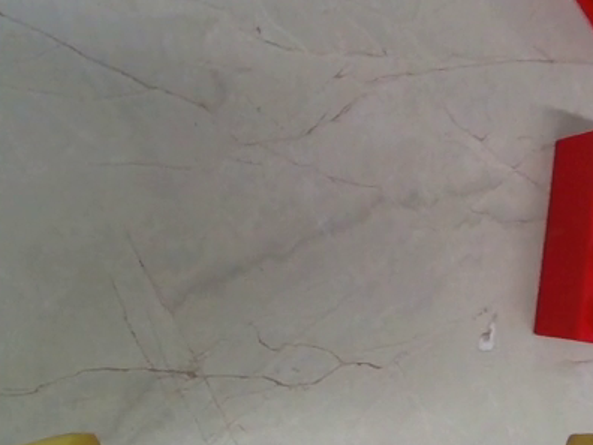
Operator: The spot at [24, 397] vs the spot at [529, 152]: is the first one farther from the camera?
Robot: no
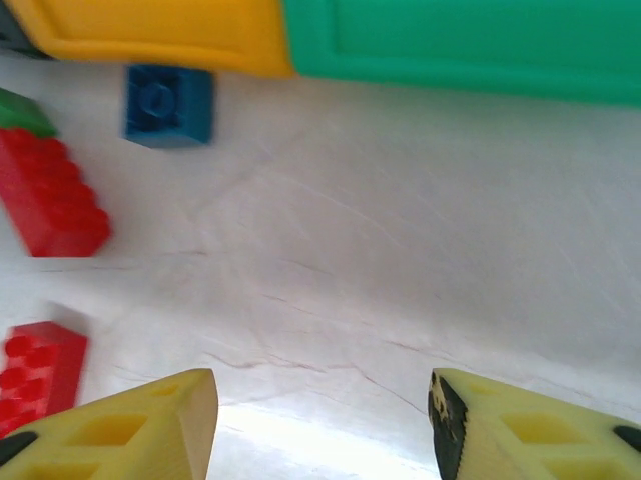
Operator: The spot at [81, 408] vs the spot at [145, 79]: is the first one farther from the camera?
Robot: no
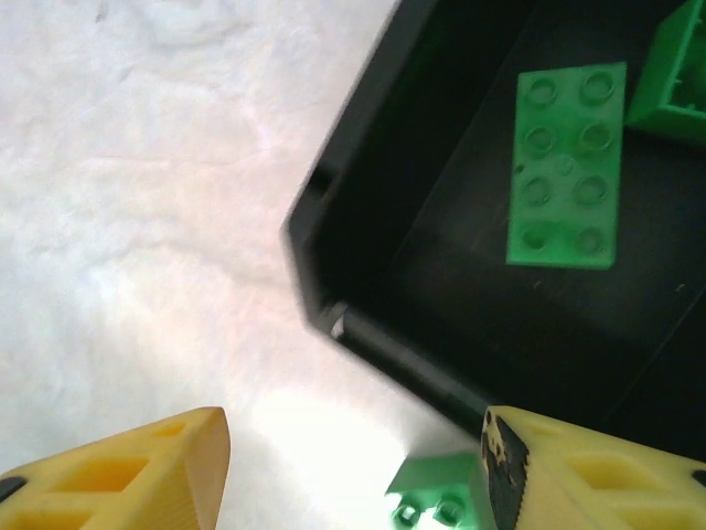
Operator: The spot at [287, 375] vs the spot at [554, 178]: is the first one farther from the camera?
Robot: yes
